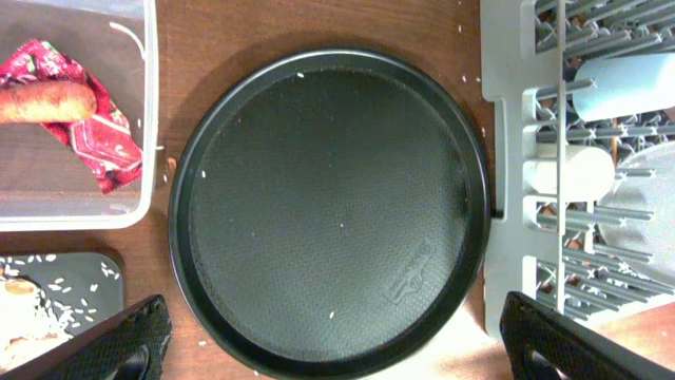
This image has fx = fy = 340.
Say the move that gets the fingers lined up with the carrot at (38, 101). Answer in m. No need to be exact.
Translate 0.23 m to the left and 0.02 m up.
How far do I shift left or right to line up with the red wrapper at (97, 136)? Answer in m. No need to be exact.
Maybe 0.21 m to the left.
By how much should the gripper move forward to bring its tips level with the carrot at (38, 101)? Answer in m. No need to be exact.
The carrot at (38, 101) is 0.20 m ahead.
